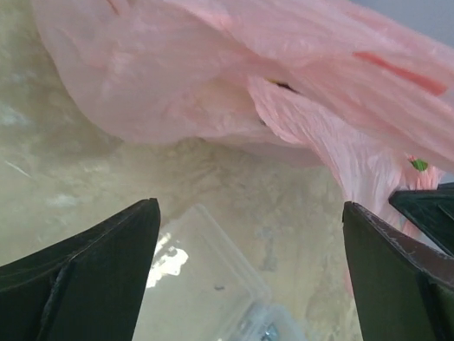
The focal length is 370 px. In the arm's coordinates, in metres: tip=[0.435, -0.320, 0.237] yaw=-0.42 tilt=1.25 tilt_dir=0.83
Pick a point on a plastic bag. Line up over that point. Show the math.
Plastic bag: pixel (397, 114)
Going straight down, the gripper lands at: (69, 230)
Offset right in the picture ≈ 0.062 m
Offset up in the picture ≈ 0.047 m
Picture right, in the arm's axes = (cos(yaw), sin(yaw)) = (cos(-0.42), sin(-0.42)) = (0.913, -0.408)
Picture up, in the arm's axes = (-sin(yaw), cos(yaw)) = (0.408, 0.913)
Move = offset right × picture right + offset up × picture up = 0.062 × (0.913, -0.408) + 0.047 × (0.408, 0.913) = (0.076, 0.018) m
New position = tip + move = (0.435, -0.320) + (0.076, 0.018) = (0.511, -0.302) m
Length of the move = √(0.076² + 0.018²) = 0.078 m
Lined up to begin with (within 0.02 m)? 0.078 ≥ 0.02, so no
